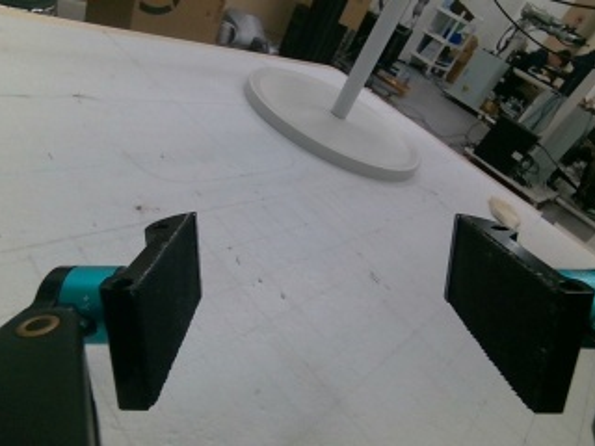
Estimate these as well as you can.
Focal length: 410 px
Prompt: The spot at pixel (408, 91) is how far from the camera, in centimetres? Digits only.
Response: 364.0

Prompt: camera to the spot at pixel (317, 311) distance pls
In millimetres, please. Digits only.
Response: 212

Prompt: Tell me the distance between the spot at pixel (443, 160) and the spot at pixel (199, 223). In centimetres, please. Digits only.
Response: 39.8

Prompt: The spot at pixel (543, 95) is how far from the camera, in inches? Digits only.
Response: 124.2

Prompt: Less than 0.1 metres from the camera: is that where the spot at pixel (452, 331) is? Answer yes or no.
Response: No.

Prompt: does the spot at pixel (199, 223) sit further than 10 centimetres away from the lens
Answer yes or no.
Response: Yes.

